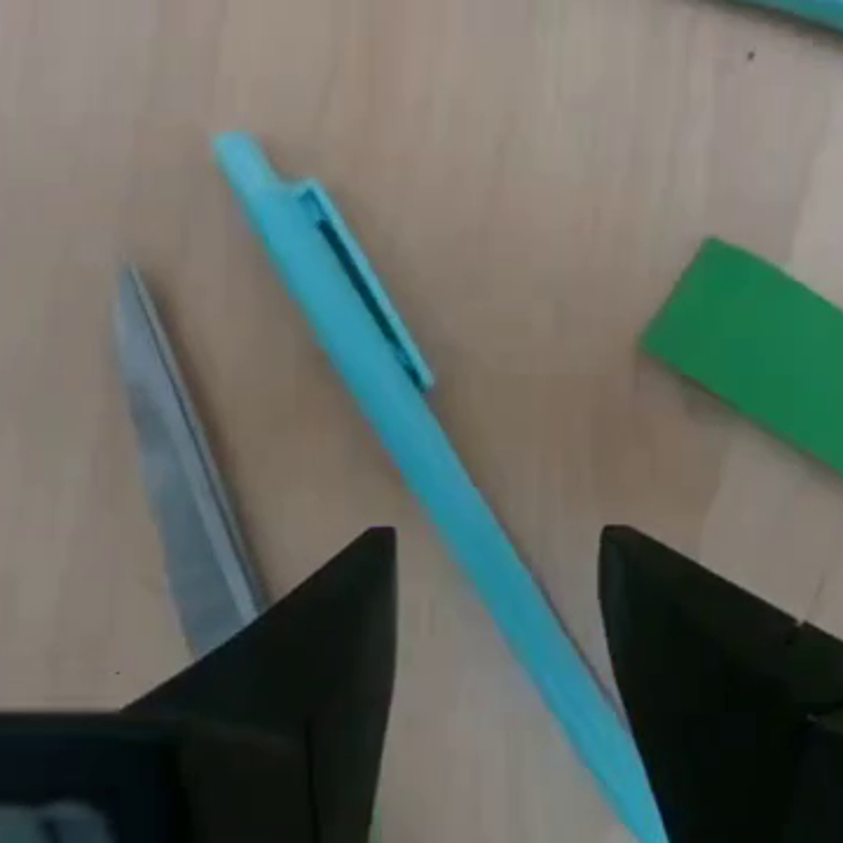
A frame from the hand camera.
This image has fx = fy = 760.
Operator: To get my fingers lined up with the scissor blade at <188, 506>, which way and how far do I move sideways? [cm] Roughly is fine. Spell it out.
Robot: Left by five centimetres
Operator: For alignment with the green eraser at <816, 373>, what lateral step should the arm take? [cm] Roughly is fine. Spell it out.
Robot: Right by five centimetres
Operator: Should the end effector go left or right so it's aligned with the teal pen at <399, 401>?
Robot: Left
Operator: Which one, up or down in the camera frame, makes the tool point straight at the teal pen at <399, 401>?
Robot: Up
Operator: If we only count the gripper's forward direction, how far is the teal pen at <399, 401> from the fingertips? [cm] Roughly is fine. Spell it out.
Robot: Two centimetres
Operator: With 1 centimetre more along my pointing direction, would I still be short of the scissor blade at <188, 506>? Answer yes or no.
Robot: Yes
